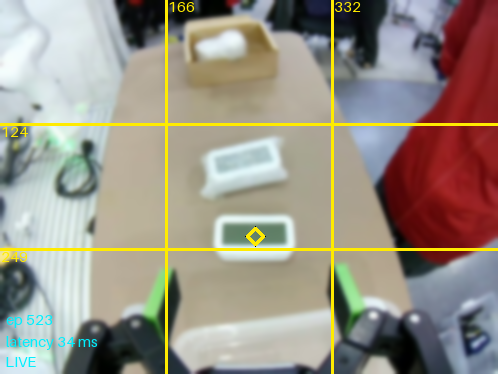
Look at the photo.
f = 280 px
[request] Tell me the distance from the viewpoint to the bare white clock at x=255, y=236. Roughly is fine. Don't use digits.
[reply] Nineteen inches.
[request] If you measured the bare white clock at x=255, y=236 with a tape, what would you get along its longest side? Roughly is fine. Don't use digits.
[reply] Five inches.
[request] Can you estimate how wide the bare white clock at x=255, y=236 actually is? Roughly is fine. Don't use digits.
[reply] Three inches.
